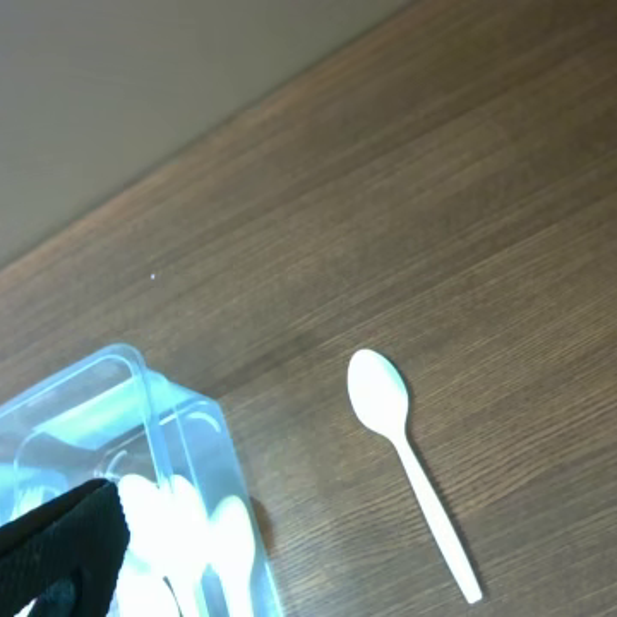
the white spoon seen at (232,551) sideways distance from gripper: left: 10.3 cm
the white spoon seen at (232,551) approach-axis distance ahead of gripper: 18.3 cm
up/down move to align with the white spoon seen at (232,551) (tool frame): down: 21.6 cm
